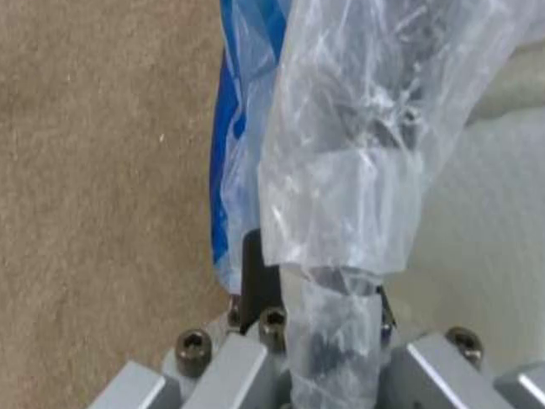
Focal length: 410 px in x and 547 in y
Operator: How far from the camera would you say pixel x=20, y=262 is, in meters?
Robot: 0.359 meters
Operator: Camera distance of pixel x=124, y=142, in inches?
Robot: 15.8 inches
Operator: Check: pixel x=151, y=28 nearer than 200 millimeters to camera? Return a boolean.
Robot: false
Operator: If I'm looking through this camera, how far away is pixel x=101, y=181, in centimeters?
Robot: 38.8 centimeters
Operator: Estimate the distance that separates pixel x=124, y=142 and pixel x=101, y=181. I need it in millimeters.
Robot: 36 millimeters
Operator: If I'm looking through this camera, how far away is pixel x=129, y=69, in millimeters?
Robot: 416 millimeters
